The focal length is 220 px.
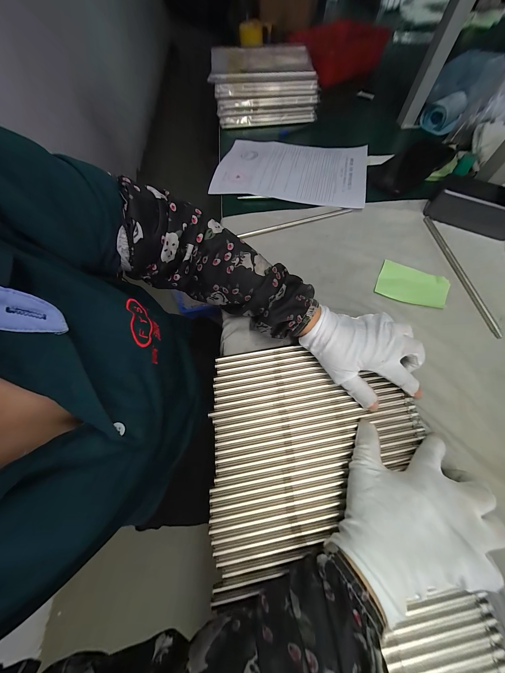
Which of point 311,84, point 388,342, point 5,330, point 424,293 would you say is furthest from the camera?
point 311,84

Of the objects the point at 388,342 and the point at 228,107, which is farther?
the point at 228,107

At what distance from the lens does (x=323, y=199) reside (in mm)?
406

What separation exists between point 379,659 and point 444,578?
81 mm

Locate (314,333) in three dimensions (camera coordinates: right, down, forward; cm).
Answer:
(6.8, -0.4, 24.6)

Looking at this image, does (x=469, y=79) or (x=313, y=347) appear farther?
(x=469, y=79)

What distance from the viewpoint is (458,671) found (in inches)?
7.12

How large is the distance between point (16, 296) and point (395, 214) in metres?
0.512

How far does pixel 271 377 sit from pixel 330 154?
0.534 m

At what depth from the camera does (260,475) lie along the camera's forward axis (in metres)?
0.232

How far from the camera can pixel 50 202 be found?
0.148 m

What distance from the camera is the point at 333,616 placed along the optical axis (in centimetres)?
14.6

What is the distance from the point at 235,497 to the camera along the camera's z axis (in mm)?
224

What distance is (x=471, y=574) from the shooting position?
0.577 ft

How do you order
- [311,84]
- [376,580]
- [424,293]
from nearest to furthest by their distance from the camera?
[376,580] → [424,293] → [311,84]

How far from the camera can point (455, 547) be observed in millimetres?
177

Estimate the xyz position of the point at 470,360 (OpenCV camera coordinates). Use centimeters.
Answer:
(27.9, 3.0, 29.0)

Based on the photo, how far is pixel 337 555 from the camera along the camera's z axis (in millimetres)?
172

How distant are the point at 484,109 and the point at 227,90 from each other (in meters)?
0.569

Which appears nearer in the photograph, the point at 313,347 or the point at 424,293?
the point at 313,347

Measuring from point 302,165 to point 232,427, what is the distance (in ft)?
1.674

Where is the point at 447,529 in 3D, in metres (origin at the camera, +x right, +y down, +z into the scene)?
(0.152, 0.150, 0.181)

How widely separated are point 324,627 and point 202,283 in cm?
28.8
